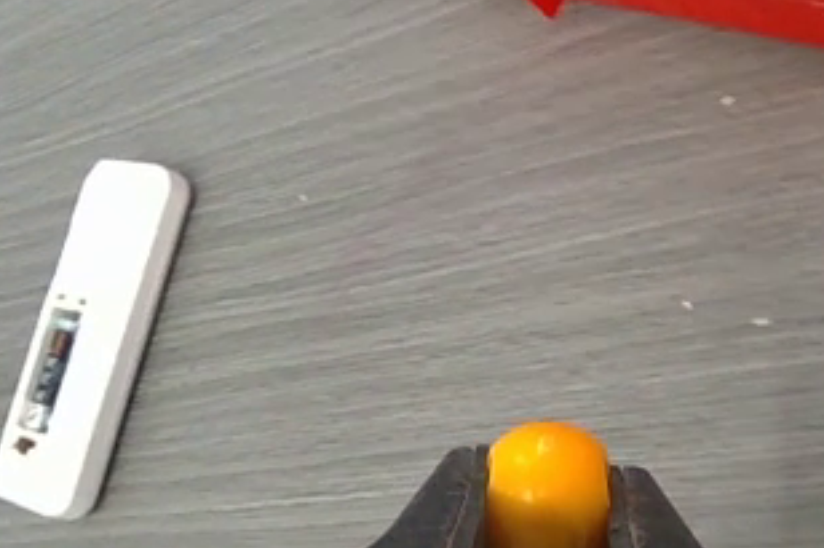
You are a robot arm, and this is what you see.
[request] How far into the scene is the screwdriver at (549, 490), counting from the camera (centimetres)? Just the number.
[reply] 12.9
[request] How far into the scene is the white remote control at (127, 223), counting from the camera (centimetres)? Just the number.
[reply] 37.7
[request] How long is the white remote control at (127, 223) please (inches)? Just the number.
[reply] 5.1
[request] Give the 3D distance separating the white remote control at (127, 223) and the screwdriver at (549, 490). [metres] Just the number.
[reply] 0.301
